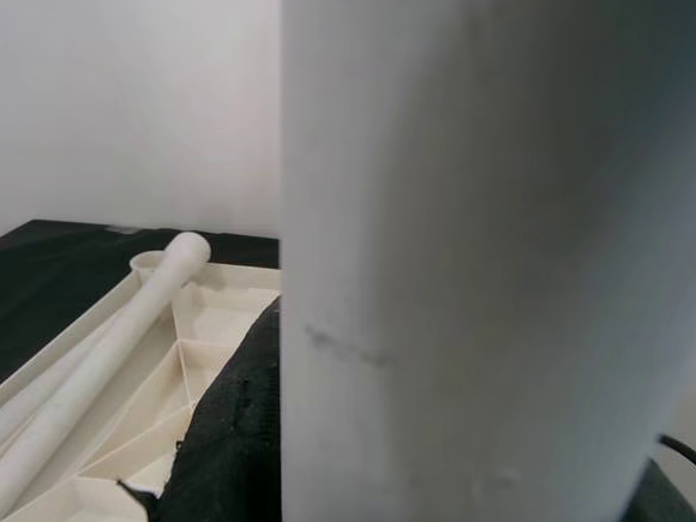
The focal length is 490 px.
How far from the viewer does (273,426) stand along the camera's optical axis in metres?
0.071

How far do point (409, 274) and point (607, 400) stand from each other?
3.0 cm

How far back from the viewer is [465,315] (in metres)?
0.061

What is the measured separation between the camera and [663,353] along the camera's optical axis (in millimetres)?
64

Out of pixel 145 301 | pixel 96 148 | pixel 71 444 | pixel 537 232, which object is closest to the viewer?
pixel 537 232

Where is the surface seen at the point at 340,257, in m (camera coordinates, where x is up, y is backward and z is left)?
(0.000, -0.063, 0.001)

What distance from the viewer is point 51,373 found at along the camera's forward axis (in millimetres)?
443

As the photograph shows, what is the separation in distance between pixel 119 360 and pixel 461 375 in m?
0.469

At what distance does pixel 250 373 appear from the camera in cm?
7.5

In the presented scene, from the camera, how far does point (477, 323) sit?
0.061 meters

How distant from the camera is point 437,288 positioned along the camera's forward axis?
0.198 feet

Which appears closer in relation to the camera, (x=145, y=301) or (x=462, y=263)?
(x=462, y=263)

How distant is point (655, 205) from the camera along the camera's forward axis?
54 millimetres

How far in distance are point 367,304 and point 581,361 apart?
27 mm

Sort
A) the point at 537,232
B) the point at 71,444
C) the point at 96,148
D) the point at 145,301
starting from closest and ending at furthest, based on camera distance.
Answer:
1. the point at 537,232
2. the point at 71,444
3. the point at 145,301
4. the point at 96,148

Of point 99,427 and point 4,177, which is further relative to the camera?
point 4,177

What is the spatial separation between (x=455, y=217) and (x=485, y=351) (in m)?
0.018

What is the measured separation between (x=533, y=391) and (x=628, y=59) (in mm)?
39

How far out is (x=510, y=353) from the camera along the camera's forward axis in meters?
0.062

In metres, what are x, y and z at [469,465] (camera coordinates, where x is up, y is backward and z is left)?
(-0.027, -0.067, -0.016)

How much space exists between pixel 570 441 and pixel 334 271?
3.7cm

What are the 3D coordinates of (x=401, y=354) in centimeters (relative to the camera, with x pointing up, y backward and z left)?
(-1.2, -6.4, -0.7)

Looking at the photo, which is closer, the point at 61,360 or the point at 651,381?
the point at 651,381
